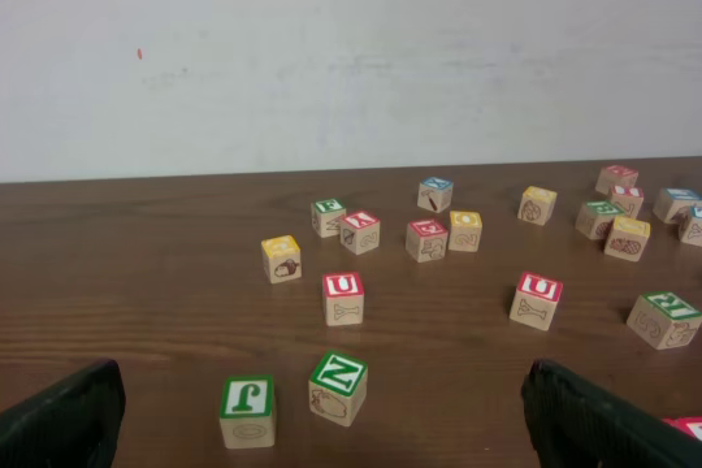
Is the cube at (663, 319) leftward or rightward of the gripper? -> right
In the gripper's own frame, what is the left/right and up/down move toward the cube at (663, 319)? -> 25.1 cm right / 11.7 cm down
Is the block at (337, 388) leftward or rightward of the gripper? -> right
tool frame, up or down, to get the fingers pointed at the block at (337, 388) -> down
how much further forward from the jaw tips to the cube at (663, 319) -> 17.7 cm
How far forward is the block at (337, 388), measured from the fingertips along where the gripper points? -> 11.8 cm
